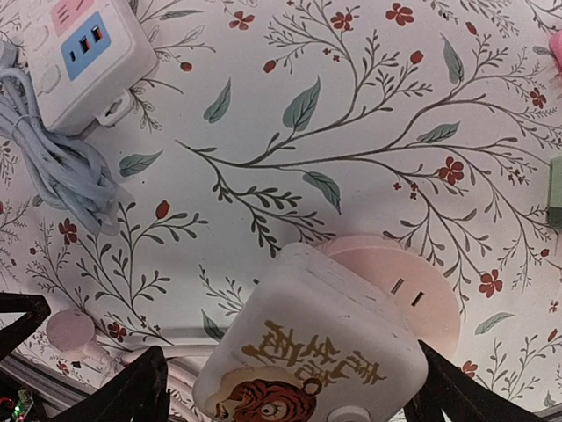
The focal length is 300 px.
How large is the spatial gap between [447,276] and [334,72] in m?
0.130

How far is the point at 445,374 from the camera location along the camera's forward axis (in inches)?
2.63

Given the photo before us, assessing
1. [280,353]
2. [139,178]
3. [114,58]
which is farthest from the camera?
[139,178]

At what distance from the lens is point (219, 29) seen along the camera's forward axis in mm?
152

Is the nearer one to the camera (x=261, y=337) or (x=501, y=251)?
(x=261, y=337)

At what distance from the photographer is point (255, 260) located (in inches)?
6.30

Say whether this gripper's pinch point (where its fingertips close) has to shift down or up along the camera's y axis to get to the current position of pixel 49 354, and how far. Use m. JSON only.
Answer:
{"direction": "down", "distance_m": 0.074}

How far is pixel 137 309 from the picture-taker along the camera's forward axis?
0.171 m

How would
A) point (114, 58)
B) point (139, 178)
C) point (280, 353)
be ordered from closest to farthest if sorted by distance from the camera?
1. point (280, 353)
2. point (114, 58)
3. point (139, 178)

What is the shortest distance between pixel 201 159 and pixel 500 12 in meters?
0.218

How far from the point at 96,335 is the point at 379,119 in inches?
8.83

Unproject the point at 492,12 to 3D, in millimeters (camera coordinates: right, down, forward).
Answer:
(137, -129, 133)

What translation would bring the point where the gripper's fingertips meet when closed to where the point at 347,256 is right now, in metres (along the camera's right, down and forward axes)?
(0.027, -0.033, 0.033)

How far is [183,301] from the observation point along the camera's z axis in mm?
166

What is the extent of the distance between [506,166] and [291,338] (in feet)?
0.520

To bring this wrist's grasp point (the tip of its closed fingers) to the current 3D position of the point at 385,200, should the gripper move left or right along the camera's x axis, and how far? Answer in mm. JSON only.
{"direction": "right", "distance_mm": 53}

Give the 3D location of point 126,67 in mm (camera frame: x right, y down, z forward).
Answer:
(-85, -78, 136)

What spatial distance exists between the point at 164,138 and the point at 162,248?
64mm

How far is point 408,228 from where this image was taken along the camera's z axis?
151mm

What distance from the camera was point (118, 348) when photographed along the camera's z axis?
0.175m

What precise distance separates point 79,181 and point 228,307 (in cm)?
10.5

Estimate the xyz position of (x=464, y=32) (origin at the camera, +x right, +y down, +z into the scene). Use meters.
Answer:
(0.110, -0.107, 0.137)

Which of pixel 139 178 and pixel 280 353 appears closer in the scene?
pixel 280 353

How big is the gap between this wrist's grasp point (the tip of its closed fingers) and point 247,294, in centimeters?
7.2

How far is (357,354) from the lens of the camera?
69 millimetres

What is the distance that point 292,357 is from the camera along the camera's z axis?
7.1 cm

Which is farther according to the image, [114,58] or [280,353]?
[114,58]
